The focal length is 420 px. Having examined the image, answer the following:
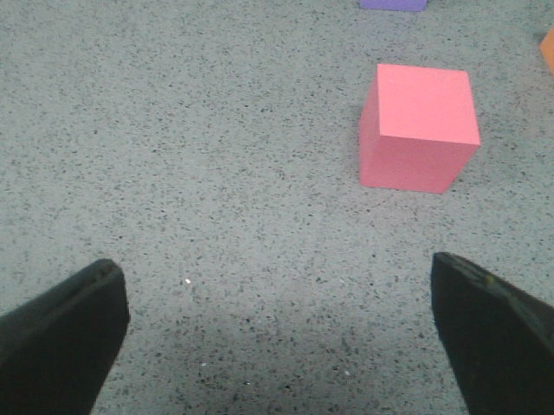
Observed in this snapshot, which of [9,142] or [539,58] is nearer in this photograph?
[9,142]

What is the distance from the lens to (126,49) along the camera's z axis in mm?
363

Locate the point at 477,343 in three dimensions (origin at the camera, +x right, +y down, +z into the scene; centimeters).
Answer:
(3.8, 3.0, 8.2)

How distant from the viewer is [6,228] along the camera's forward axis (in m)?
0.277

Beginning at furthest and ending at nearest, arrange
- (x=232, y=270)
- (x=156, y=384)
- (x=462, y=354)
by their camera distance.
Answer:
(x=232, y=270) → (x=156, y=384) → (x=462, y=354)

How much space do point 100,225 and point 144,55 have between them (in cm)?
15.8

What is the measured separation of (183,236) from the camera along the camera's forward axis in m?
0.278

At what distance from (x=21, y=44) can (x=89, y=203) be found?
17.6 cm

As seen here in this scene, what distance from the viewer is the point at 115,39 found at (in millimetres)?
369

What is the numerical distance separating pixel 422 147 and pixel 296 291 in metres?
0.117

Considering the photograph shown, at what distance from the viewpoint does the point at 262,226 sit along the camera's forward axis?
28.4 cm

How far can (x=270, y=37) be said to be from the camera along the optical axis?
0.378m

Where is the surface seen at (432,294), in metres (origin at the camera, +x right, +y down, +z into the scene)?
(0.036, 0.025, 0.100)

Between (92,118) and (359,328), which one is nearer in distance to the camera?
(359,328)

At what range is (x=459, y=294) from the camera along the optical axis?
0.289 ft

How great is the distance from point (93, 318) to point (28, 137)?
0.924ft

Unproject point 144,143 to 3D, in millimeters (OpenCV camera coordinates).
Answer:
(-98, -33, 315)

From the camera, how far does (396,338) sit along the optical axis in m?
0.250

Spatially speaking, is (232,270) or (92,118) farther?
(92,118)

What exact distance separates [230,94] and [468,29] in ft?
0.751

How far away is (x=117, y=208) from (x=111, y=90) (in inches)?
4.28

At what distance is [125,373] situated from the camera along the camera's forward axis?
0.236m

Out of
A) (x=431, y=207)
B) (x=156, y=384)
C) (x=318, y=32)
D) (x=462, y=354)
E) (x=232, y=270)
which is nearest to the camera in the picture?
(x=462, y=354)
